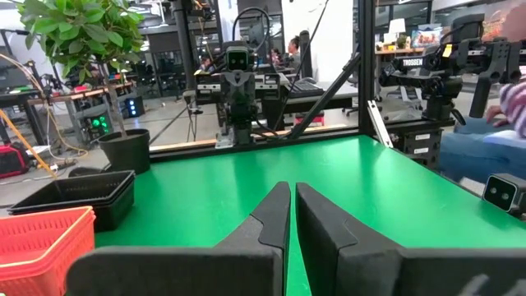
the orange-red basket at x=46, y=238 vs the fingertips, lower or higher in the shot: lower
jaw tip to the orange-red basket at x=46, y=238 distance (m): 0.433
